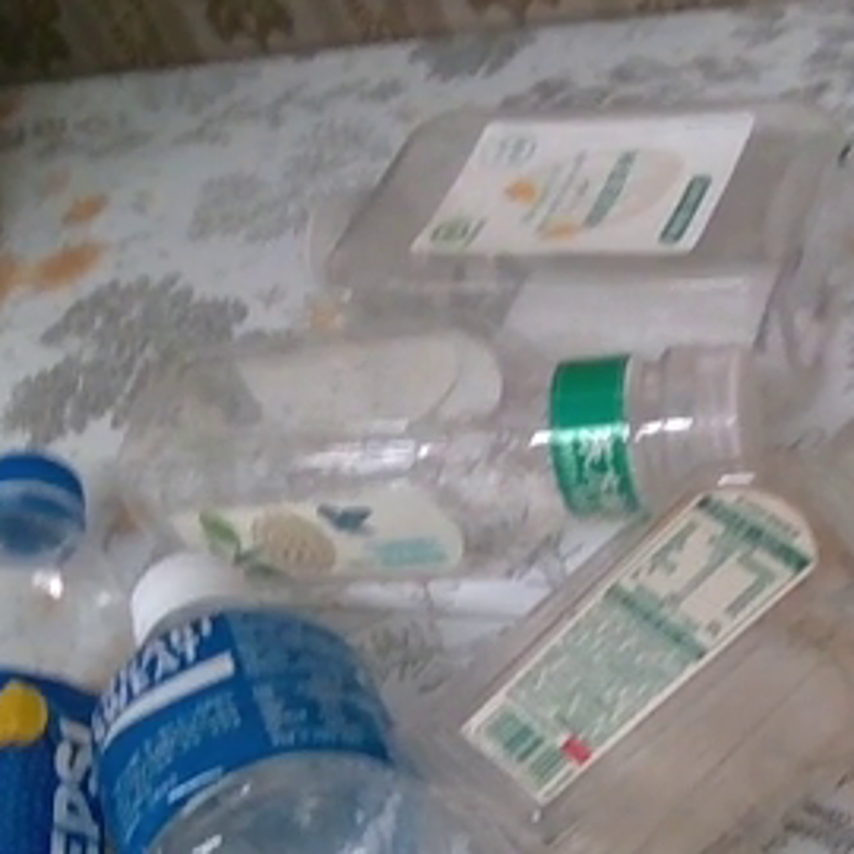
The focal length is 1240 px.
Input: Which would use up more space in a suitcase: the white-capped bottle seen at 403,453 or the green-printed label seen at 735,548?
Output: the white-capped bottle
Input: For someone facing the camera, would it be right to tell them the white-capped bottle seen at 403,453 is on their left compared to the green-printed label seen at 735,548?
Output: no
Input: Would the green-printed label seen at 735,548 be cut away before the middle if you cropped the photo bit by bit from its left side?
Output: no
